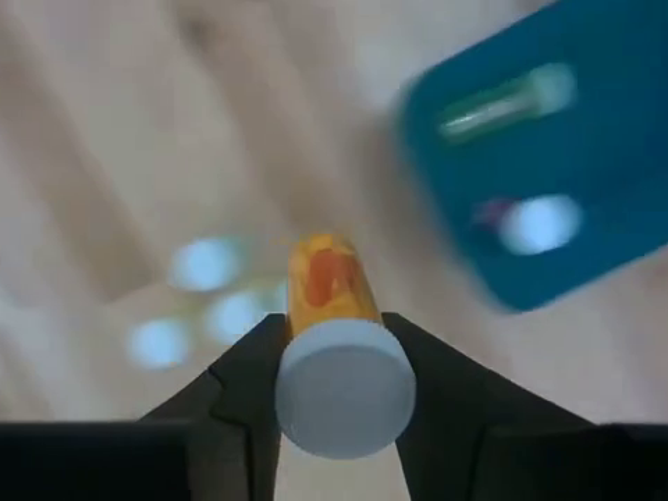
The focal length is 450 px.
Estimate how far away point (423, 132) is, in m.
0.265
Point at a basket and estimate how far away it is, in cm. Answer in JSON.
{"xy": [581, 167], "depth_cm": 27.0}
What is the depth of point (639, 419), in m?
0.296
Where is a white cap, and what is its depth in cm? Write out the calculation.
Pixel: (344, 383)
Edge pixels: (345, 319), (345, 458)
Span in the image = 458 - 319 = 139 px
Real span ≈ 2.5 cm
Distance from the camera = focal length * real span / span in the image = 450 * 2.5 / 139 = 8.1 cm
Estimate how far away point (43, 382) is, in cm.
31.0
